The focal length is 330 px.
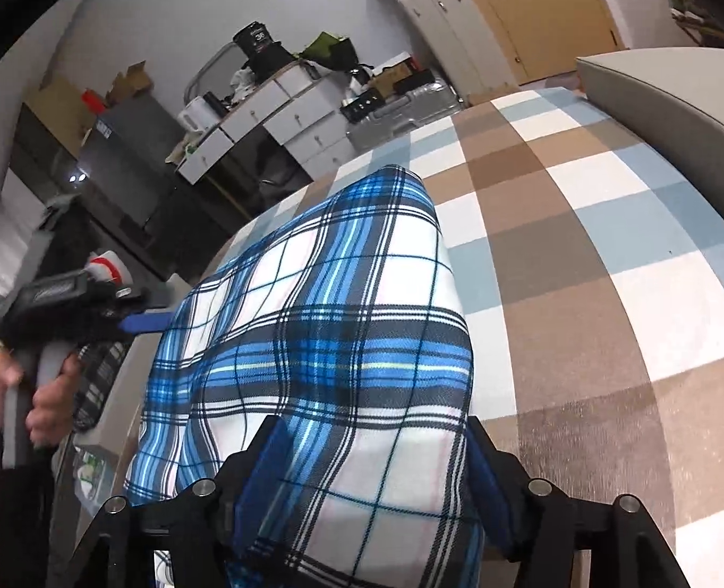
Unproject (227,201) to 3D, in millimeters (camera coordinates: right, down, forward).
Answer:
(-868, -622, 1939)

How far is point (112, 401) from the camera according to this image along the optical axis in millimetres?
401

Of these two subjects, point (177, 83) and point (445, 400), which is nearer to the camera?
point (445, 400)

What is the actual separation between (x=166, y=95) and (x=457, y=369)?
2.51 m

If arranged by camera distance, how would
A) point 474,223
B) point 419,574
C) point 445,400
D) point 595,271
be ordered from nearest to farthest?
1. point 419,574
2. point 445,400
3. point 595,271
4. point 474,223

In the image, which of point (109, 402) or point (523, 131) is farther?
point (109, 402)

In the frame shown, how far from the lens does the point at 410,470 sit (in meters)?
0.10

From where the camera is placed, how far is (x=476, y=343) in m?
0.17

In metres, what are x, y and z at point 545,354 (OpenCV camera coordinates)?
(0.090, 0.027, 0.140)

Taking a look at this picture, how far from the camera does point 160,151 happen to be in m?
1.62

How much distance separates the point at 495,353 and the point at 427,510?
93 mm

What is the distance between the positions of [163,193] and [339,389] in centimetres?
212.6

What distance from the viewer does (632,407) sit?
0.10m

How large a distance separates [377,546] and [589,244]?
191mm

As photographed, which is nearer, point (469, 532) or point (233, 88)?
point (469, 532)

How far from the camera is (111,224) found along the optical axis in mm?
1840

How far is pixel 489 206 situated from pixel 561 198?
5.9 cm

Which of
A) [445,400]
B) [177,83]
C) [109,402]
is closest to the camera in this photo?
[445,400]

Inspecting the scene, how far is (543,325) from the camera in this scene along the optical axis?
0.491 ft

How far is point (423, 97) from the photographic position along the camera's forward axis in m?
1.10

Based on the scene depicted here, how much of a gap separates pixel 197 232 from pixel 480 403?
7.160 ft

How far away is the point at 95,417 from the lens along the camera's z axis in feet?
1.26

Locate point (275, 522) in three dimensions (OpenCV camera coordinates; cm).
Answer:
(-3.3, 8.4, 9.6)
